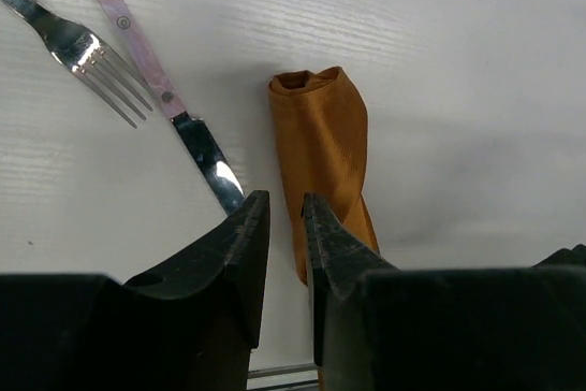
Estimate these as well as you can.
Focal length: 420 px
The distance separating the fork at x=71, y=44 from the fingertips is 15.8 cm.
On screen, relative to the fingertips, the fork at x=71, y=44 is higher.
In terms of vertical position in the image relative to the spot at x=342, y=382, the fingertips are further up.
